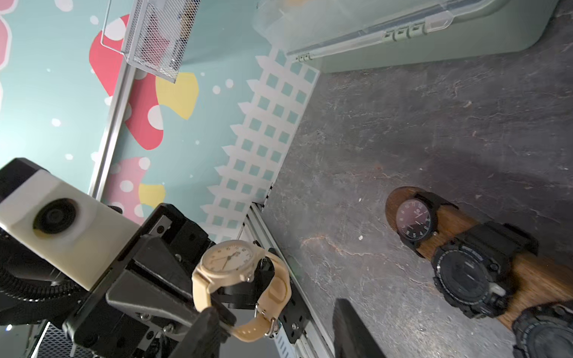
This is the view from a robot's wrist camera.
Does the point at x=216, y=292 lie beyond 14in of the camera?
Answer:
No.
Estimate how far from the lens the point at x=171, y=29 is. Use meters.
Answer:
Roughly 0.452m.
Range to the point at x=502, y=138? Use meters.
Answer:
Roughly 0.294m.
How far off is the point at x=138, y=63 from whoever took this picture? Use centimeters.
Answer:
Roughly 46.8cm.
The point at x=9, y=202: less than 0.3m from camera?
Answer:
Yes.
